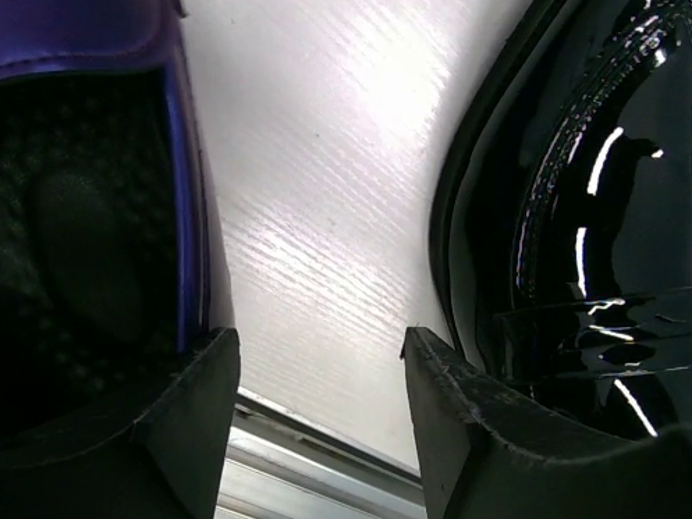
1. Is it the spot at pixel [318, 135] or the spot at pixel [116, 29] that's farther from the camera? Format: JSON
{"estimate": "spot at pixel [318, 135]"}
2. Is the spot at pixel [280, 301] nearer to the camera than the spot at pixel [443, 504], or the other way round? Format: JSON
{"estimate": "spot at pixel [443, 504]"}
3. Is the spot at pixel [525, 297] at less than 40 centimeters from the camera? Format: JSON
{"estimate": true}
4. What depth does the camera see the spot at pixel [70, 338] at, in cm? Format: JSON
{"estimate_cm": 16.7}
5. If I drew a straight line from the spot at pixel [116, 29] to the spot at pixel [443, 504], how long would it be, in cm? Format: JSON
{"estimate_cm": 11.1}
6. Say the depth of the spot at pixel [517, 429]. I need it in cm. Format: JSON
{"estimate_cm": 7.7}
